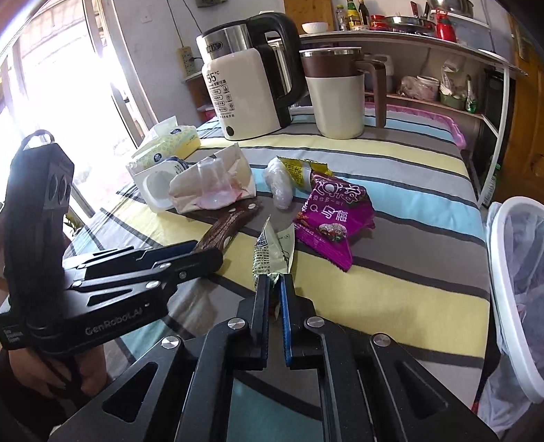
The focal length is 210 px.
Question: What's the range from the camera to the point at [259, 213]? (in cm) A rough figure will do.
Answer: 21 cm

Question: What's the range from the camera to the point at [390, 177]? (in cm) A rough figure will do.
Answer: 20 cm

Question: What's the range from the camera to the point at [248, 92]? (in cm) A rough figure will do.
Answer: 30 cm

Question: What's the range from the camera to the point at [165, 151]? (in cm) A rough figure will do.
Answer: 33 cm

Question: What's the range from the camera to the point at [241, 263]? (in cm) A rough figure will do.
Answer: 17 cm

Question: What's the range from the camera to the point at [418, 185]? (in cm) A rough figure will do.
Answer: 18 cm

